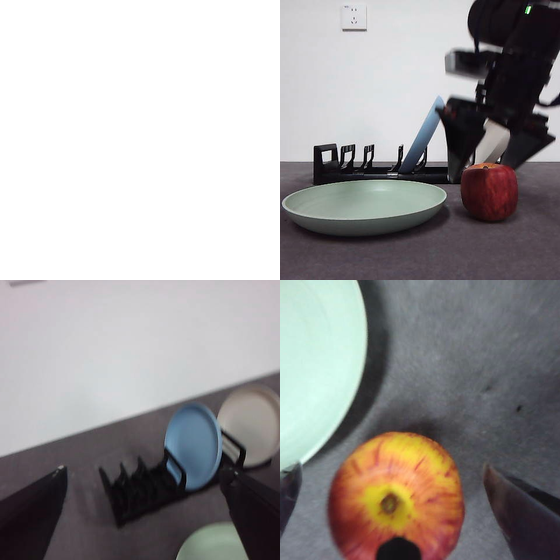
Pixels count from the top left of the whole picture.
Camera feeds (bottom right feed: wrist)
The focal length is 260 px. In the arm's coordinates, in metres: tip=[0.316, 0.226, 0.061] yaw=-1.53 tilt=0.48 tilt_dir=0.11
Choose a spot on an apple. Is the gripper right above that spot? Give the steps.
Apple: pixel (398, 493)
Spot straight below the gripper: (394, 470)
Gap right in the picture ≈ 0.003 m
Gap up in the picture ≈ -0.009 m
Picture right, in the arm's axes = (cos(yaw), sin(yaw)) = (cos(-1.53), sin(-1.53)) = (0.041, -0.999)
Picture up, in the arm's axes = (-sin(yaw), cos(yaw)) = (0.999, 0.041)
Move = gap right × picture right + gap up × picture up = 0.003 × (0.041, -0.999) + (-0.009) × (0.999, 0.041) = (-0.009, -0.003) m
Goal = tip + move = (0.316, 0.226) + (-0.009, -0.003) = (0.307, 0.223) m
Distance to move = √((-0.009)² + (-0.003)²) = 0.009 m
Lined up (within 0.02 m)? 0.009 < 0.02, so yes
